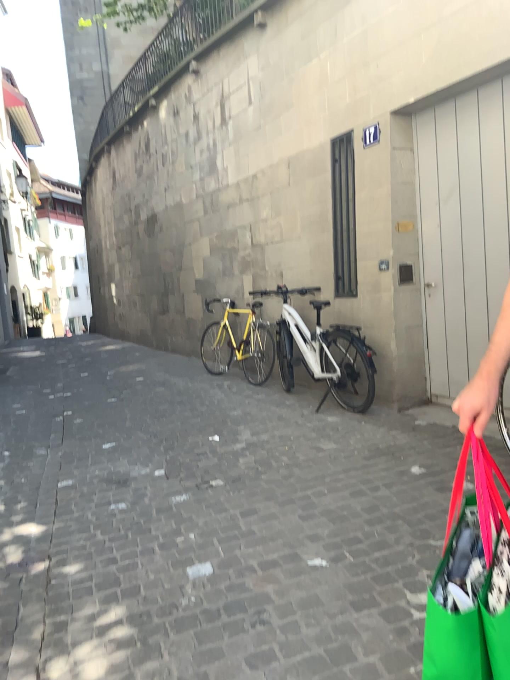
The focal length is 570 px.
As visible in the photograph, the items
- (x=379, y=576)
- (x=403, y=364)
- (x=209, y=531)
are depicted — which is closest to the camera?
(x=379, y=576)

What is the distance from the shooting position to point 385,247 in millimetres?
4602

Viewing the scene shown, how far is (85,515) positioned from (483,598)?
249 centimetres

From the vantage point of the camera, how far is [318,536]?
266cm

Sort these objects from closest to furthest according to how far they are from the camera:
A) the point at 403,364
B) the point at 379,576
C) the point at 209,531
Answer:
the point at 379,576 → the point at 209,531 → the point at 403,364

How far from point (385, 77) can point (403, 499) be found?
331 centimetres

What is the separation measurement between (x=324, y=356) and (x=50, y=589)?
3.03 m

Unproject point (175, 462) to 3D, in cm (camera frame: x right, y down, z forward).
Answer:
(-56, 87, 396)

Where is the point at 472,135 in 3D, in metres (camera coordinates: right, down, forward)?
(1.54, -1.44, 4.03)

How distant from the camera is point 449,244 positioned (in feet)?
14.4

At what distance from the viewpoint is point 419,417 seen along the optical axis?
14.7 ft

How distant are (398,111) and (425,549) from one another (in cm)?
341

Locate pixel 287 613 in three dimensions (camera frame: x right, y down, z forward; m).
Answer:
(0.11, 1.02, 2.10)

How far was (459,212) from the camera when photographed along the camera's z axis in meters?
4.24

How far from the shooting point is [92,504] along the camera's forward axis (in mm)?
3357

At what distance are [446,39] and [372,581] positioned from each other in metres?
3.55

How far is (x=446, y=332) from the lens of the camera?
4547 millimetres

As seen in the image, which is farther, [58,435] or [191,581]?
[58,435]

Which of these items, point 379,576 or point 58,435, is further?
point 58,435

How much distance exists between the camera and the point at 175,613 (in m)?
2.18

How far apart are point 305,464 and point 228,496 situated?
62 cm

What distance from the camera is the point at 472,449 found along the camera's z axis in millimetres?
1352
